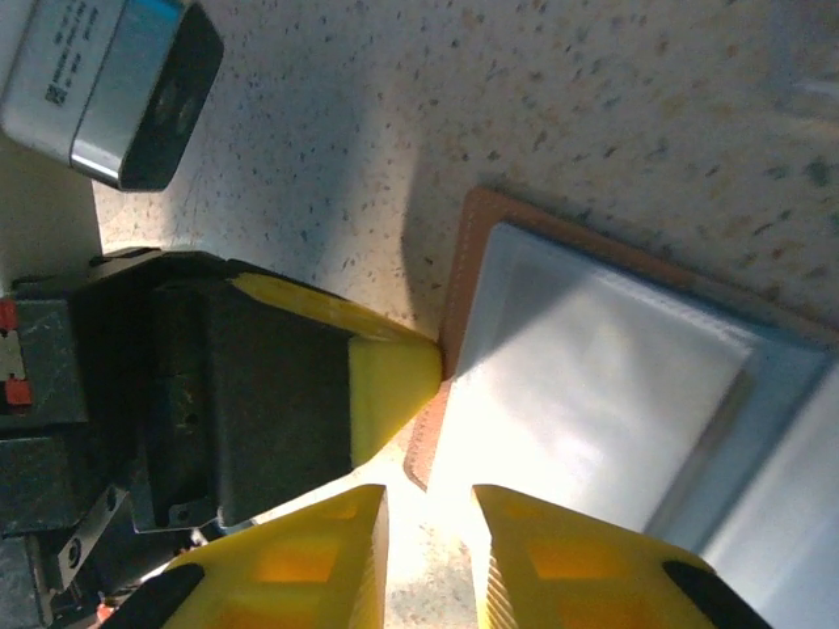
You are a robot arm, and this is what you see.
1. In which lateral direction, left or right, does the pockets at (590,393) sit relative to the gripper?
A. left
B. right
B.
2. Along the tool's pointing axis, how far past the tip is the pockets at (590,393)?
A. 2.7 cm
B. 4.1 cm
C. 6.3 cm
A.
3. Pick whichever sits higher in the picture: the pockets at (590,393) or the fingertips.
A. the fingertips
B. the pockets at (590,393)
B.
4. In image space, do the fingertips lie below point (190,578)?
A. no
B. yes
A.
